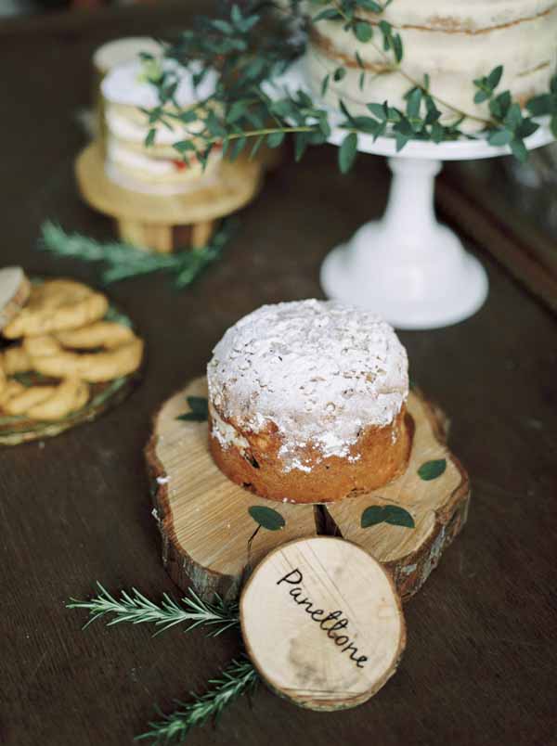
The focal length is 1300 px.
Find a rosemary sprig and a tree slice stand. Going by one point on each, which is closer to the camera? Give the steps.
Rosemary sprig: pixel (135, 256), depth: about 134.6 cm
Tree slice stand: pixel (229, 524), depth: about 99.4 cm
Compare the depths: 99.4 < 134.6
Closer: tree slice stand
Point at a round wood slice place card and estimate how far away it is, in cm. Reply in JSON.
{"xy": [323, 623], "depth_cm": 92.2}
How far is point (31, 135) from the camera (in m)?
1.58
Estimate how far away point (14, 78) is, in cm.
170.3
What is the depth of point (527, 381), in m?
1.21
